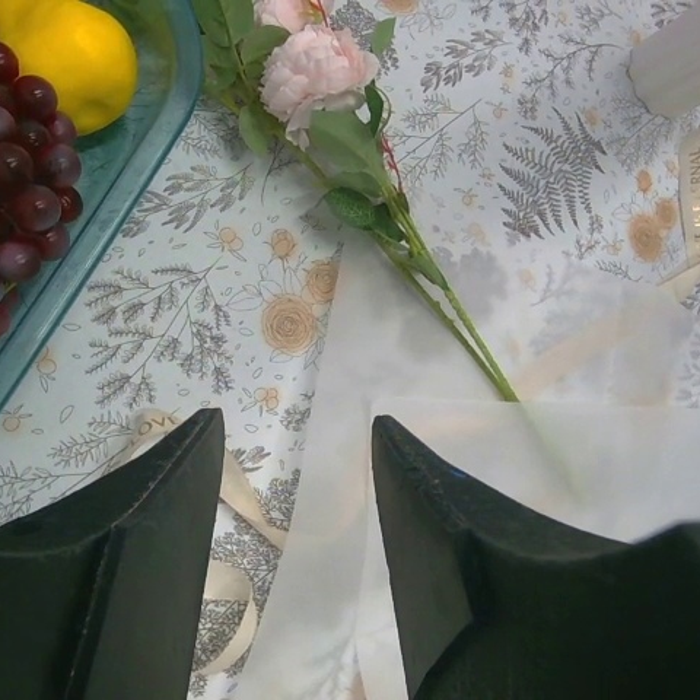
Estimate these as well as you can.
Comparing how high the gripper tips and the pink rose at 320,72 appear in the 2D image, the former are lower.
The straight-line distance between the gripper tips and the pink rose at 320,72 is 25.4 cm.
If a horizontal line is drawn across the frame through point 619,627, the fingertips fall above it.
